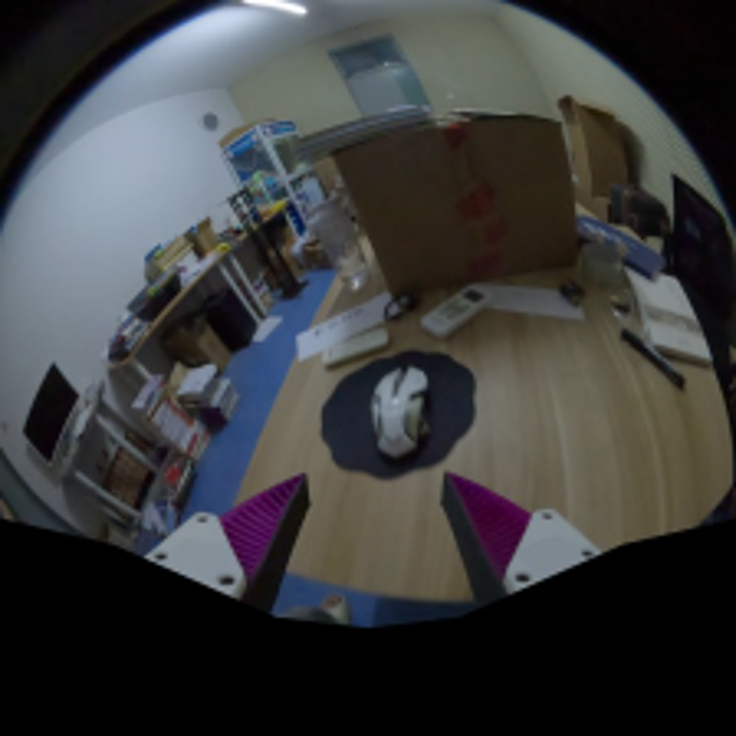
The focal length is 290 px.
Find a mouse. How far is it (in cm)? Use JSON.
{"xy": [399, 395], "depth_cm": 33.9}
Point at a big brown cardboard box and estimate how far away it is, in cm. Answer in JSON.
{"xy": [484, 198], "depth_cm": 39.1}
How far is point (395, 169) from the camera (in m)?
0.376
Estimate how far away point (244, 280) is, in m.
2.196
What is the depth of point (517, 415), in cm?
30.7
